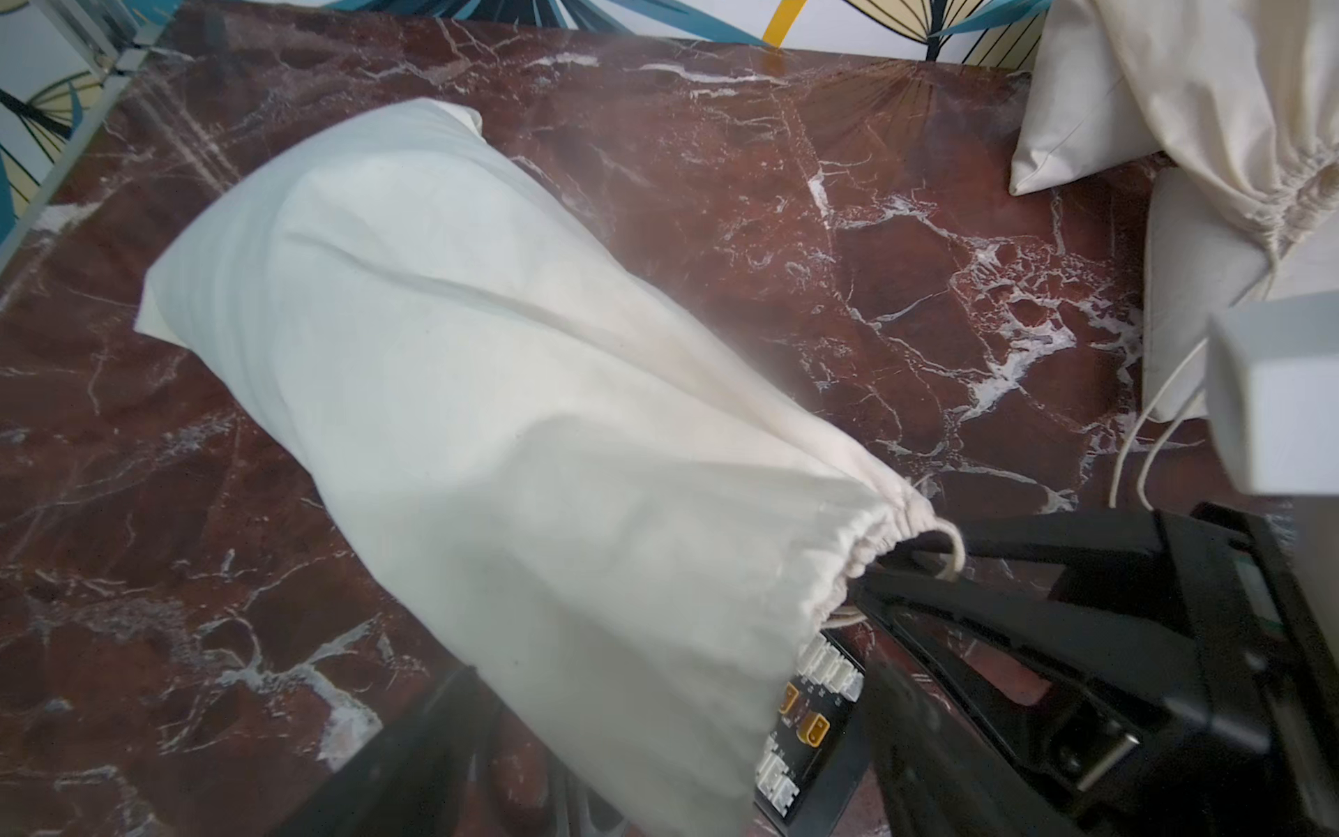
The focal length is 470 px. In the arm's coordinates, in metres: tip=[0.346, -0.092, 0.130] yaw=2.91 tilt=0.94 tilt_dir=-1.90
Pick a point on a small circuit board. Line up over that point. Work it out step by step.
Small circuit board: at (804, 717)
Spot straight below the gripper: (631, 676)
Gap right in the image ≈ 0.069 m
Gap up in the image ≈ -0.014 m
Image right, in the arm's axes = (cos(yaw), sin(yaw)) = (cos(2.91), sin(2.91)) = (-0.973, 0.230)
Image up, in the arm's axes = (-sin(yaw), cos(yaw)) = (-0.230, -0.973)
Move = gap right * image right + gap up * image up = 0.069 * (-0.973, 0.230) + (-0.014) * (-0.230, -0.973) = (-0.064, 0.029) m
New position = tip + move = (0.346, -0.092) + (-0.064, 0.029) = (0.282, -0.063) m
Length of the move = sqrt((-0.064)^2 + 0.029^2) = 0.070 m
Already lined up (within 0.02 m)? 0.070 >= 0.02, so no
